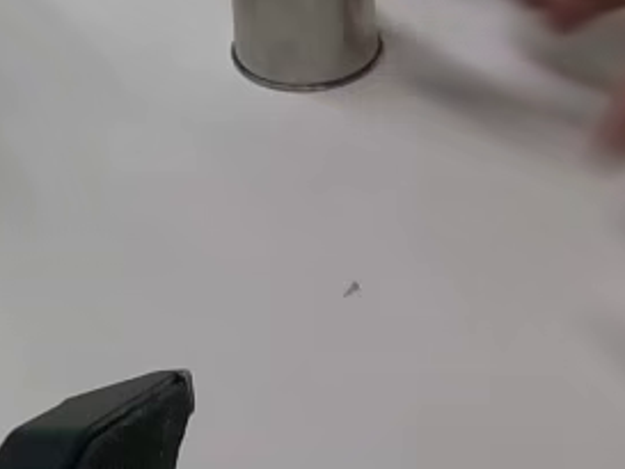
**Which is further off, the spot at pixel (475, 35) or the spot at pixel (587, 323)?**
the spot at pixel (475, 35)

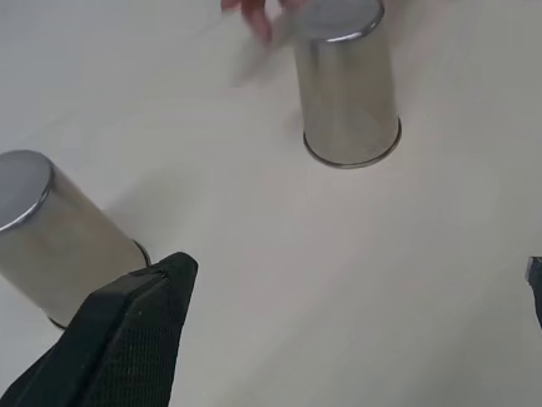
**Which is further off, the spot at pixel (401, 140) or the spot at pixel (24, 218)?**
the spot at pixel (401, 140)

